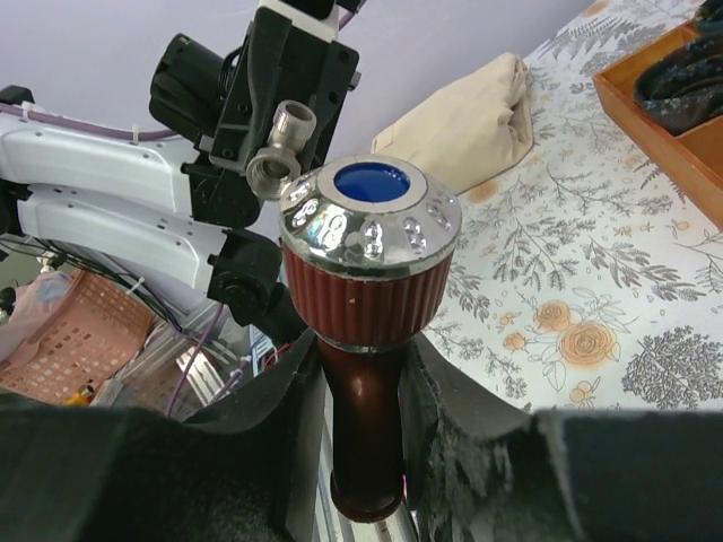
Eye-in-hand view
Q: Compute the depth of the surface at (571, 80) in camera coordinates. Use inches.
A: I'd say 23.2 in.
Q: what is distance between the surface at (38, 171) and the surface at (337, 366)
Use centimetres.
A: Straight line: 43.2 cm.
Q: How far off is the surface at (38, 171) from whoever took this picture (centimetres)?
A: 40.1 cm or so.
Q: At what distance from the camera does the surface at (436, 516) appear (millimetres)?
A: It's 72 mm away.
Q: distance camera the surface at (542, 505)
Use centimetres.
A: It's roughly 3.5 cm from the lens.
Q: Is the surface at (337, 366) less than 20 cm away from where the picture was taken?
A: Yep
